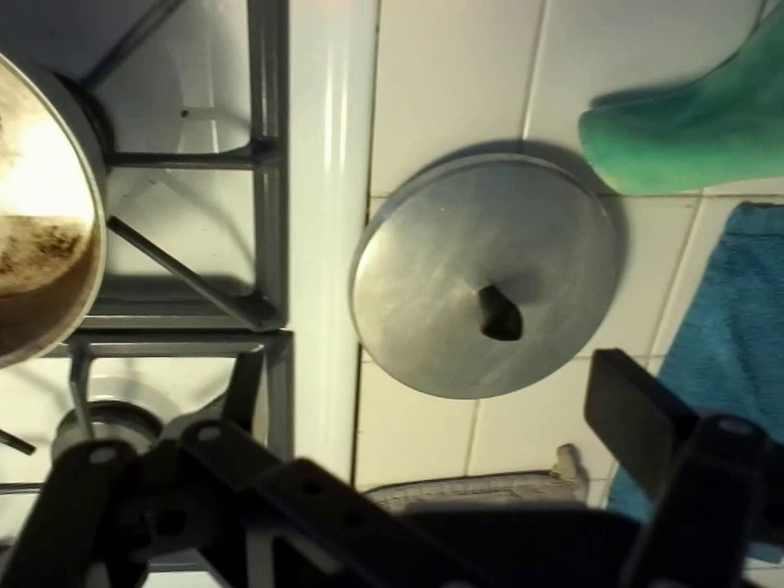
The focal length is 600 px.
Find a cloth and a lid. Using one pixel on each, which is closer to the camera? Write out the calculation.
Cloth: pixel (731, 131), depth ≈ 26.8 cm
Lid: pixel (478, 252), depth ≈ 32.9 cm
Depths: 26.8 < 32.9
Answer: cloth
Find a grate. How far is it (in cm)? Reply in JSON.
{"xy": [272, 238], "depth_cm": 35.1}
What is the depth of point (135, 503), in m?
0.107
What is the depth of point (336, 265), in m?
0.365
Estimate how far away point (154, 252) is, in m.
0.330
